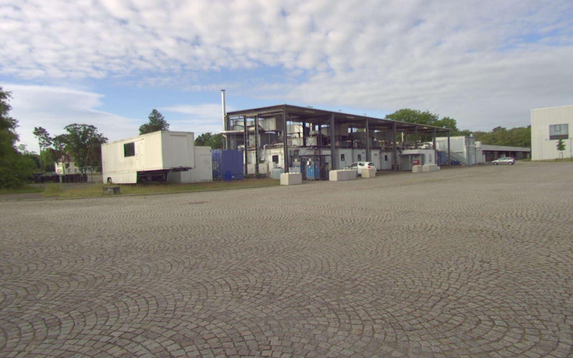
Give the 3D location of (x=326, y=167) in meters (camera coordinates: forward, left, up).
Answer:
(34.09, -3.65, 1.02)

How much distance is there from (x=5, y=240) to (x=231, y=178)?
23725 millimetres

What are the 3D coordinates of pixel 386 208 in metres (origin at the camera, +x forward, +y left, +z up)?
(10.93, -2.93, -0.83)

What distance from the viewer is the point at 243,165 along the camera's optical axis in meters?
32.6

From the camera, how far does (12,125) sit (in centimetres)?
3779

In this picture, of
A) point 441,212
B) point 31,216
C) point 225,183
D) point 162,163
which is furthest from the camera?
point 225,183

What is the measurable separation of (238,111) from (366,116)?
1656cm

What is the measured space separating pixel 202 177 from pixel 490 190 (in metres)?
20.7

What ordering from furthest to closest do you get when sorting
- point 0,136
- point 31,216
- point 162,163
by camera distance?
1. point 0,136
2. point 162,163
3. point 31,216

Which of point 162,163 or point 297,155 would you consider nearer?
point 162,163

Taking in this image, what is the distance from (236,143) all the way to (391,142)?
107 ft

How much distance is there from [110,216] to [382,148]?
47122mm

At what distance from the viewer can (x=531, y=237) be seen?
689 cm

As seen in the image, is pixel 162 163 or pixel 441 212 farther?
pixel 162 163

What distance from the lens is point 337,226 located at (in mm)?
8582

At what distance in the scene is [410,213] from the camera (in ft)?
32.4

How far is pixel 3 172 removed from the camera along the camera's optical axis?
28281mm

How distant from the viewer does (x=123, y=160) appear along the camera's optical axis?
27.2 m

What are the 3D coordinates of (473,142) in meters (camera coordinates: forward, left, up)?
(79.96, -39.87, 7.63)

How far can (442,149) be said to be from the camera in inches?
3054

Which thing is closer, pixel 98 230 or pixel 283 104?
pixel 98 230

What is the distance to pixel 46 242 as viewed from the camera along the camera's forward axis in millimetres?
7623

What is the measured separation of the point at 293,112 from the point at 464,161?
49534mm
